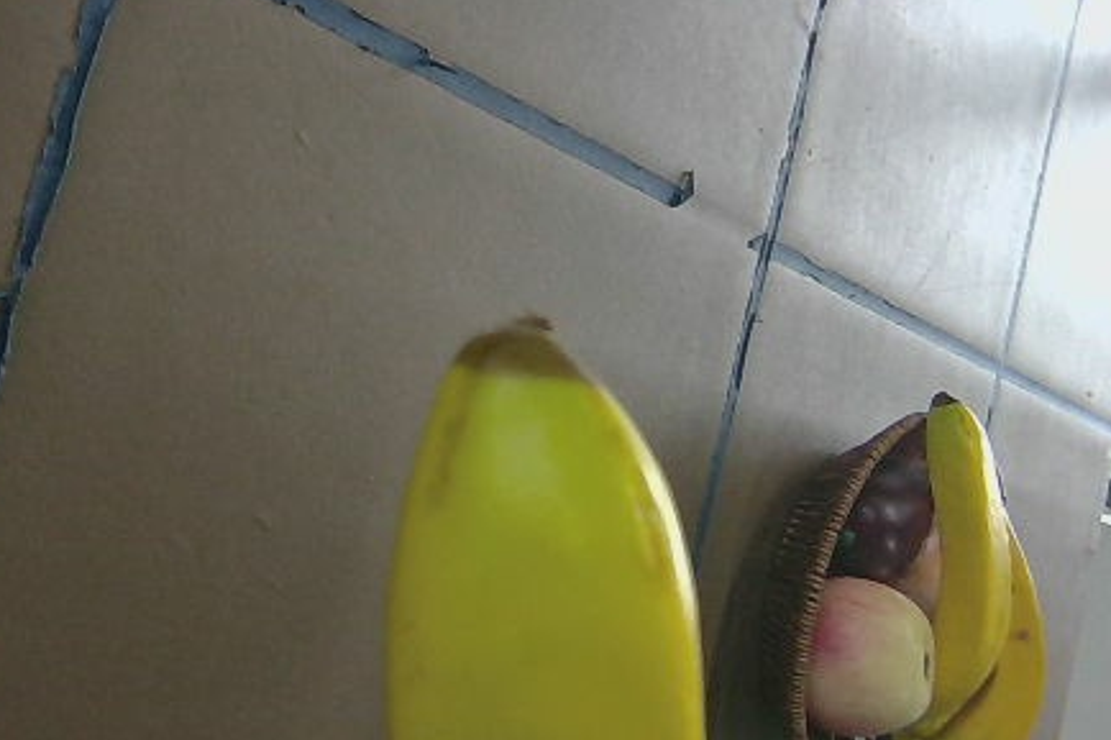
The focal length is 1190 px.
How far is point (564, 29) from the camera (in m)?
0.472
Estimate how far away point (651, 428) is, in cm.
55.6
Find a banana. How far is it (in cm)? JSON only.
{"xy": [543, 633], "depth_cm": 12.4}
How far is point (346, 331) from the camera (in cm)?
40.7
